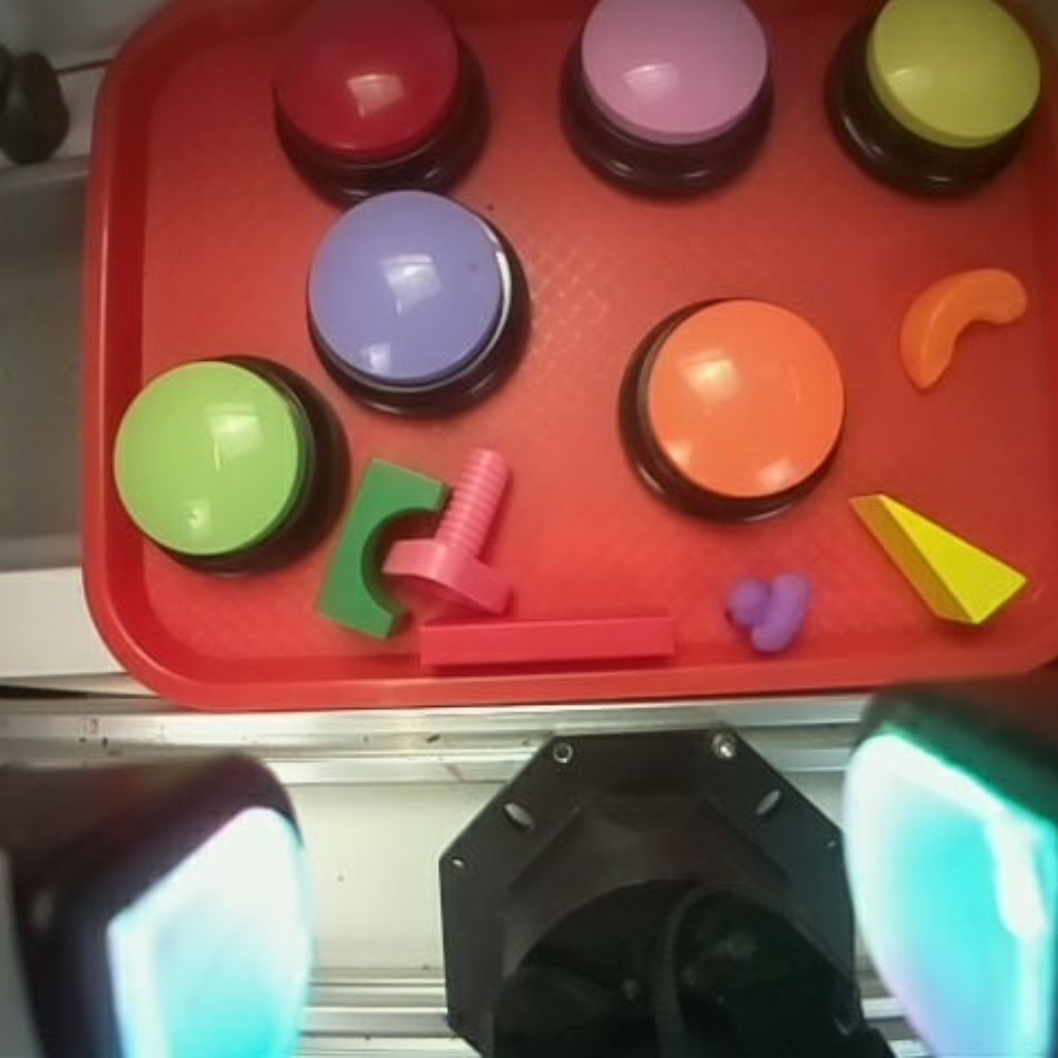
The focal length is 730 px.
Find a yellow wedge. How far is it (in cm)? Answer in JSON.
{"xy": [942, 556], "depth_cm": 27.8}
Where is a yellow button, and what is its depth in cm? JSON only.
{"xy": [955, 73], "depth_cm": 27.2}
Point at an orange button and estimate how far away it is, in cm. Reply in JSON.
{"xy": [743, 406], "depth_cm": 27.1}
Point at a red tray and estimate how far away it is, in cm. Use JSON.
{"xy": [574, 355], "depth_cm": 30.3}
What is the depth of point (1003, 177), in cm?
30.5
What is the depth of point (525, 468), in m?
0.301
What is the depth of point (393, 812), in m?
0.308
